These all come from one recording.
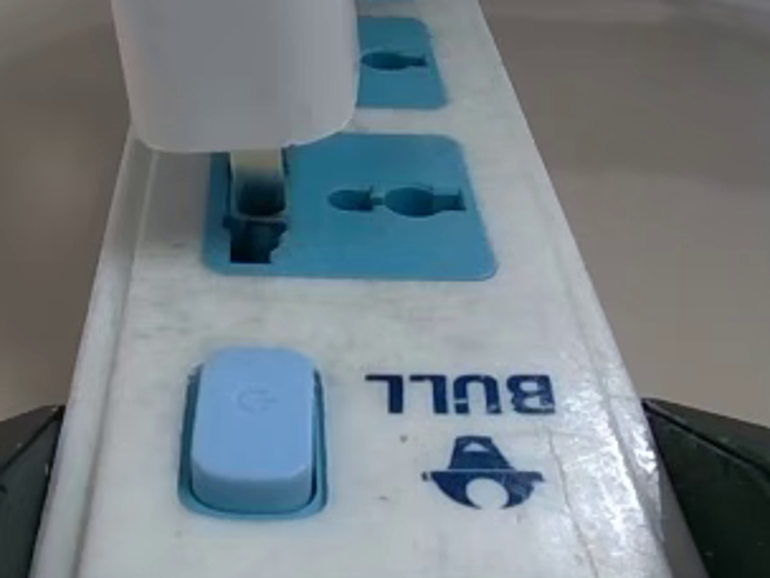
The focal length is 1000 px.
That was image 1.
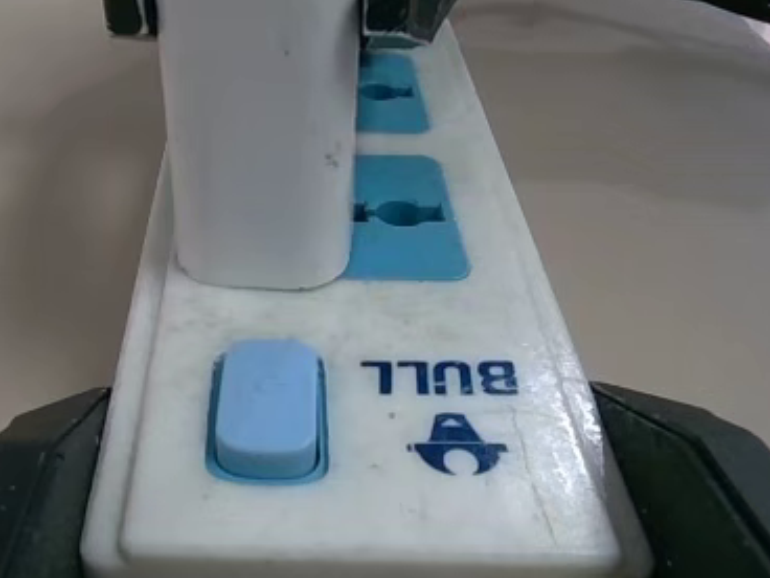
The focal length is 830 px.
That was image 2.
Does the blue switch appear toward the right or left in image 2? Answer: Left.
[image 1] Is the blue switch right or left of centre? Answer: Left.
